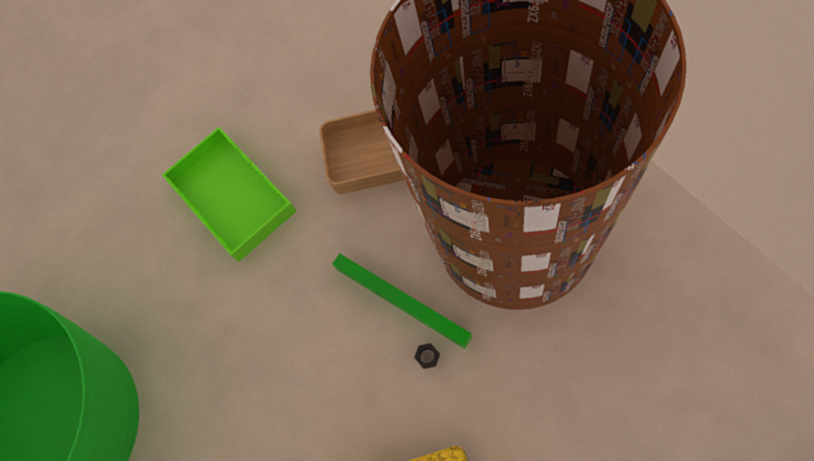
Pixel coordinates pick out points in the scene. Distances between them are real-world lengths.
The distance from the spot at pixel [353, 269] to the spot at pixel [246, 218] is 86 mm.
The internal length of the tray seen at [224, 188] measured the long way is 76 mm.
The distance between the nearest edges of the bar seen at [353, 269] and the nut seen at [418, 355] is 8 mm.
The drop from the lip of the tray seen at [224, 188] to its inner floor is 12 mm.
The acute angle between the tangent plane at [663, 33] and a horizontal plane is 88 deg.
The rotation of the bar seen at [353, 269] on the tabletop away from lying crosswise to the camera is 33 deg.
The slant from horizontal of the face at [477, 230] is 88 deg.
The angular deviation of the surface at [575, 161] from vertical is 2 deg.
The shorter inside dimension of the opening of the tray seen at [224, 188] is 46 mm.
